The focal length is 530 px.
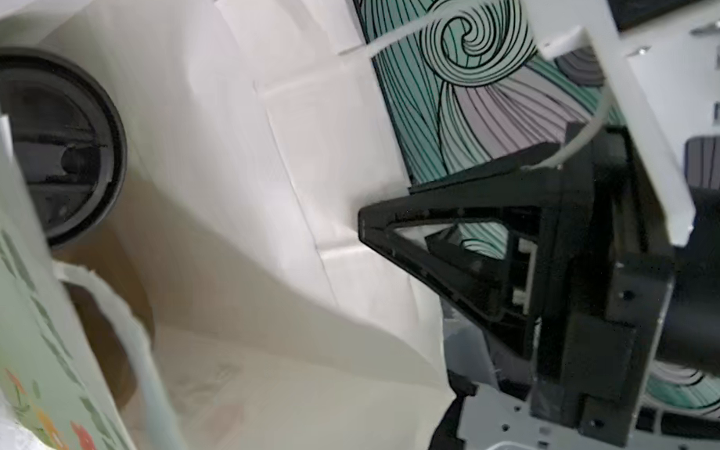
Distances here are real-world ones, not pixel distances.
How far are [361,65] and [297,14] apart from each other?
34mm

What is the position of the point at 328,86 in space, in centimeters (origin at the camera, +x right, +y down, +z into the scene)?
(-1.5, -5.4, 21.6)

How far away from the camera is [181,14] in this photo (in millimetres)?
198

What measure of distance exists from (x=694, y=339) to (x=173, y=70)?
0.685 feet

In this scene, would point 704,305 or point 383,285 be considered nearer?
point 704,305

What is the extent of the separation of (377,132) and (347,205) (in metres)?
0.033

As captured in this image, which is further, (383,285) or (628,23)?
(383,285)

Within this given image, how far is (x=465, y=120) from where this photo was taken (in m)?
0.727

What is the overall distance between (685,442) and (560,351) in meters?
0.292

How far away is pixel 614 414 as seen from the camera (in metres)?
0.170

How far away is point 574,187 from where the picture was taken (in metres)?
0.180

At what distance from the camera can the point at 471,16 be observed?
656mm

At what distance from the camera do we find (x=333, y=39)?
0.206 meters

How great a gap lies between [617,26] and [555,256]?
0.217 feet

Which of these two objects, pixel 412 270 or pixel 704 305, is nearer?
pixel 704 305

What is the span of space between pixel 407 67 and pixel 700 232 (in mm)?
590

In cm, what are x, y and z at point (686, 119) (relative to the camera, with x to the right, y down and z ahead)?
(9.1, -2.9, 16.5)

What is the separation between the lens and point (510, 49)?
2.150 feet

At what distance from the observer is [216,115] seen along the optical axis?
0.746 feet

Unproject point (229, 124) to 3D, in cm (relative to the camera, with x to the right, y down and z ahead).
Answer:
(-6.0, -4.2, 22.8)

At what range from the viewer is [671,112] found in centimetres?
16.4
